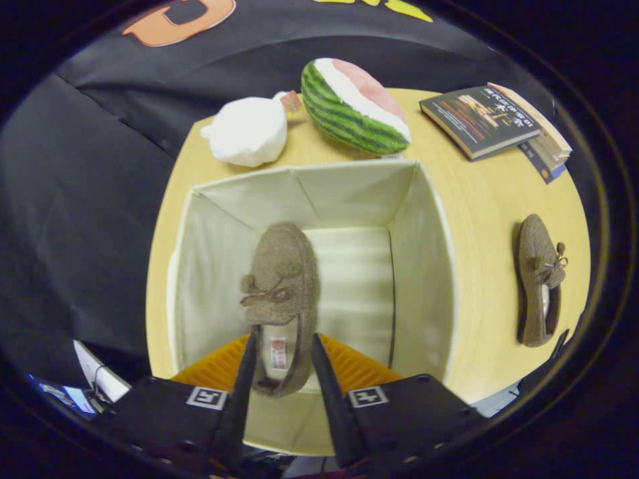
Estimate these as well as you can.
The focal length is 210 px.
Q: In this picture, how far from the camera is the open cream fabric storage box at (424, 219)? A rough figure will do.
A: The camera's distance to the open cream fabric storage box at (424, 219) comes out to 0.14 metres.
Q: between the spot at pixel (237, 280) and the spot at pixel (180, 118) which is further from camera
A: Of the spot at pixel (237, 280) and the spot at pixel (180, 118), the one sitting further away is the spot at pixel (180, 118).
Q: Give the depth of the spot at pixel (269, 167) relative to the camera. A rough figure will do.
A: In this image, the depth of the spot at pixel (269, 167) is roughly 0.36 metres.
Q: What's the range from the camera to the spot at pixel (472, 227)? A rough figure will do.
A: The camera sees the spot at pixel (472, 227) at a depth of 0.26 metres.
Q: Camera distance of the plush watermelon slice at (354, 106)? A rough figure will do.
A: The plush watermelon slice at (354, 106) appears at a camera distance of 0.24 metres.
